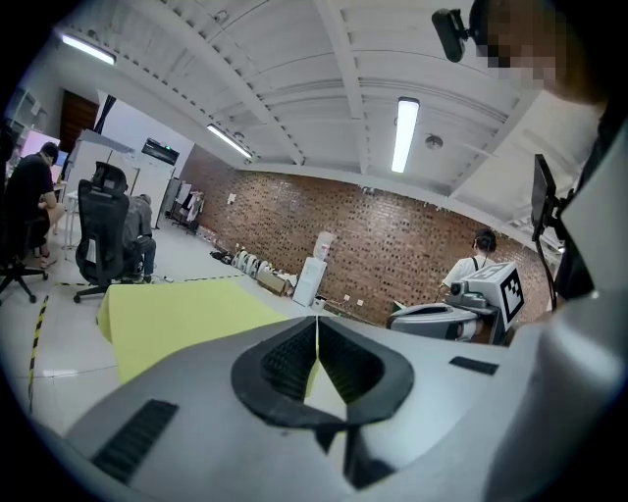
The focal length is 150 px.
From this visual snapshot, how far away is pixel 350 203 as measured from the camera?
2.72 metres

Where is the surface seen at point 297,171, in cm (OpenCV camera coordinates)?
(-39.3, -174.6, 319.7)

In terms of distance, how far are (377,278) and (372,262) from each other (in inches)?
11.97

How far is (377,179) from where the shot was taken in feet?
8.42

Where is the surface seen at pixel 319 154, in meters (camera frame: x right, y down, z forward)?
(0.098, -1.982, 2.885)

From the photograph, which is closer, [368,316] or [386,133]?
[386,133]

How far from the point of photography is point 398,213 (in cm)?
240.4

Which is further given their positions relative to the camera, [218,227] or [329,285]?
[218,227]

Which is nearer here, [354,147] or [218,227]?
[354,147]

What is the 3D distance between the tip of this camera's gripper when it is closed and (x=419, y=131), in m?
2.44

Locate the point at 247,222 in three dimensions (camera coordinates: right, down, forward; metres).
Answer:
(-1.688, -0.614, 3.516)

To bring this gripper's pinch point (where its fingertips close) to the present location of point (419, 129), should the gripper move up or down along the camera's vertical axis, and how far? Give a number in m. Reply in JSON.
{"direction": "up", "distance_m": 1.557}

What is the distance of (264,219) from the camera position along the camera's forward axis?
335.2 centimetres

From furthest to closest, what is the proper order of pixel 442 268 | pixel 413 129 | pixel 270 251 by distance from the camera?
pixel 270 251 → pixel 442 268 → pixel 413 129

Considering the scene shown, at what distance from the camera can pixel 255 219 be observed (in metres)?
3.44

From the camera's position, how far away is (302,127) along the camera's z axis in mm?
2197

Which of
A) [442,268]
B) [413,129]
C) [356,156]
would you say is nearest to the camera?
[413,129]

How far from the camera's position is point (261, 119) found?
1.89m

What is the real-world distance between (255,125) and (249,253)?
270.4cm

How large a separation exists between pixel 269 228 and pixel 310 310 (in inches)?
77.57

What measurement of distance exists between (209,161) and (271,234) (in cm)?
486.1

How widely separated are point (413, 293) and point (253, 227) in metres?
3.62

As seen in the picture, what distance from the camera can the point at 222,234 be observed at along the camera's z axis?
3.79 m

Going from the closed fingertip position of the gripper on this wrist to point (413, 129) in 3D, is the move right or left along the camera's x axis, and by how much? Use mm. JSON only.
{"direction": "right", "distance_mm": 976}

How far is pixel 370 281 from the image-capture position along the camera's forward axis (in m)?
2.46

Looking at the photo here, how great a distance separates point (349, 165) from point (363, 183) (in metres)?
0.57

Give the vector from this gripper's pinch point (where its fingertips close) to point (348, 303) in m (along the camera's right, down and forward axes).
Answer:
(0.606, 0.981, 2.430)
